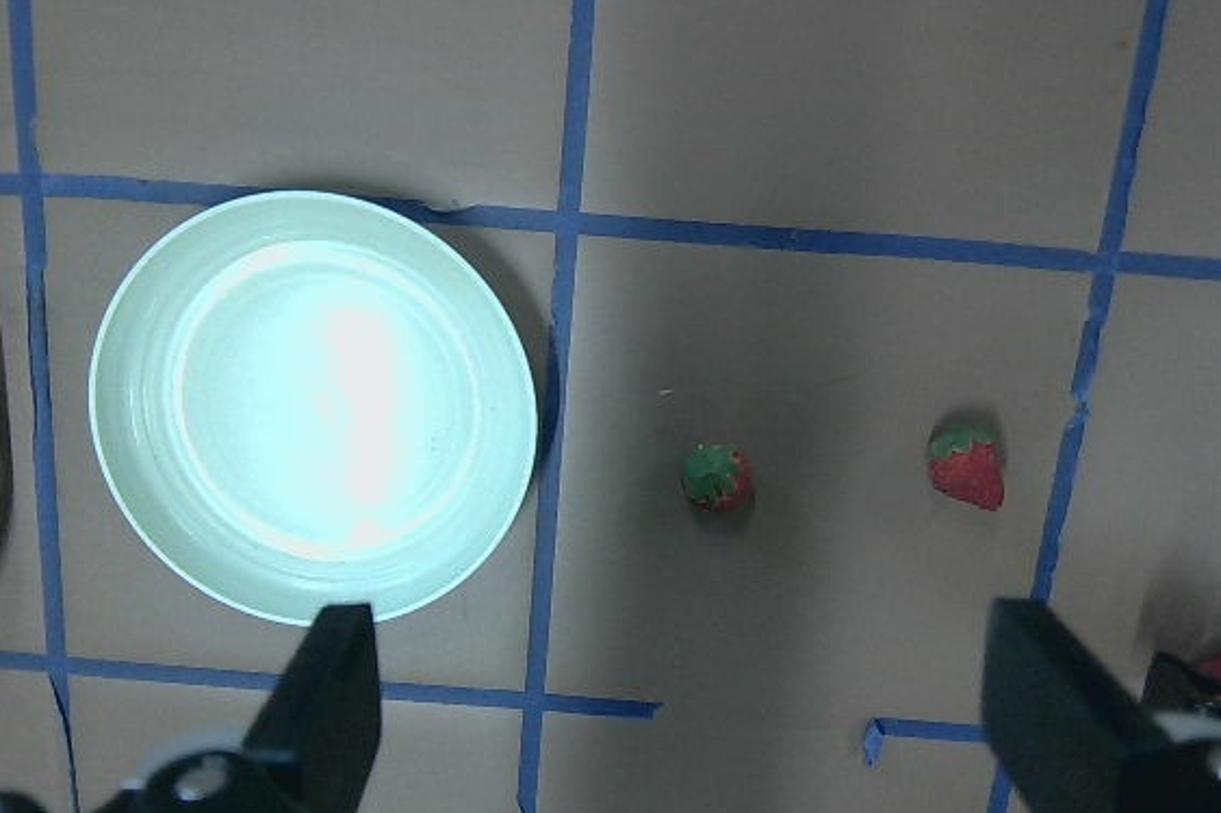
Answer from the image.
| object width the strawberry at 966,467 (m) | 0.030 |
